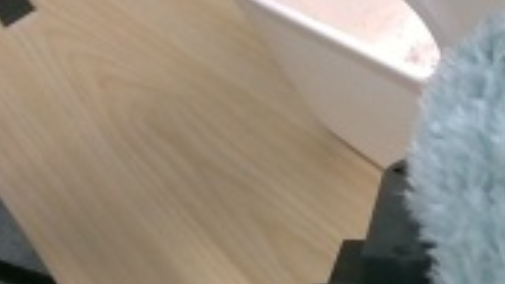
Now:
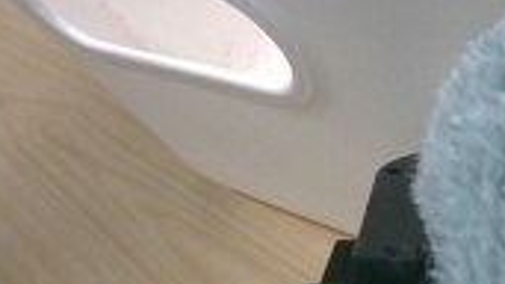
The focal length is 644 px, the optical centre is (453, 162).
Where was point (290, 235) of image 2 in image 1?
hidden
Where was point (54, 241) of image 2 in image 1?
[158, 237]
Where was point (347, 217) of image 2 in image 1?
hidden
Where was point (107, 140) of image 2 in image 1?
[214, 137]
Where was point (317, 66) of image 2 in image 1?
out of view
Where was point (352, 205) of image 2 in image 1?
hidden
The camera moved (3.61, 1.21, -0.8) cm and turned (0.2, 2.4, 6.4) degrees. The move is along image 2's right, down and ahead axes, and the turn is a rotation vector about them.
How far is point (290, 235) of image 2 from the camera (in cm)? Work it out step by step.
In image 1: hidden, so can't triangulate
Depth by eye ≈ 21.7 cm
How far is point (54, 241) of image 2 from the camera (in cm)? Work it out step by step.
In image 1: (158, 237)
Lens distortion: small
With the camera's turn undone = (158, 237) rotated by (-0.2, -2.4, -6.4) degrees = (135, 275)
Parallax in x = 135 - 54 = 81 px
Pixels from centre = 135 - 453 = -318 px
Depth = (focal length · move right - pixels from centre · move ahead) / parallax = (644 · 3.61 - (-318) · (-0.8)) / 81 = (2324.84 - 254.4) / 81 = 2070.44 / 81 = 25.6 cm
